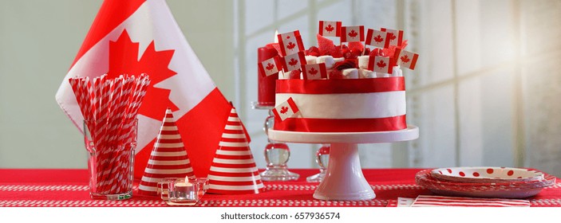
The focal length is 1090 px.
Query: what depth is the white cake stand at (344, 158) at
Measure in feet. Round it. Number only.
Result: 6
